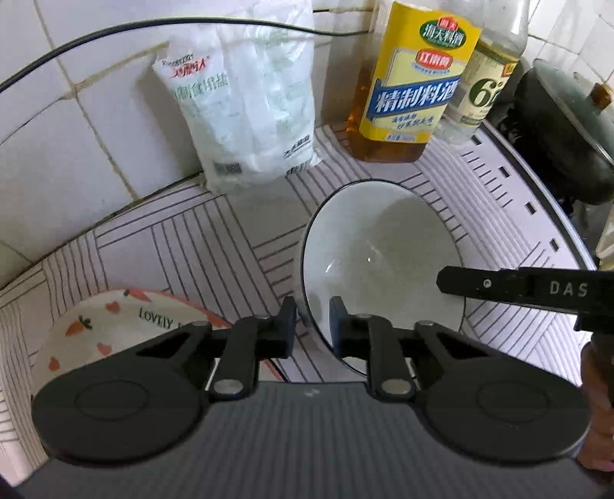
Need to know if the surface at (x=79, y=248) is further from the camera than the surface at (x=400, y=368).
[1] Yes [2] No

1

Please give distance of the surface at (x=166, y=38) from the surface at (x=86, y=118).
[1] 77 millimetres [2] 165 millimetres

1

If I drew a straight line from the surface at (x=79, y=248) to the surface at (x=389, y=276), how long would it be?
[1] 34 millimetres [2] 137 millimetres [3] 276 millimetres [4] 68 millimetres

3

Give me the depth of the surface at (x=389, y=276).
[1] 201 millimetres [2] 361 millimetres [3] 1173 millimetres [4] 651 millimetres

1

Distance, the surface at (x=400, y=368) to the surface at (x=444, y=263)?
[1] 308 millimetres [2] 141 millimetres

2

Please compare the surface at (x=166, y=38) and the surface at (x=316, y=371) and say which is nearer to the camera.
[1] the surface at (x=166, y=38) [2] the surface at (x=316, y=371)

1

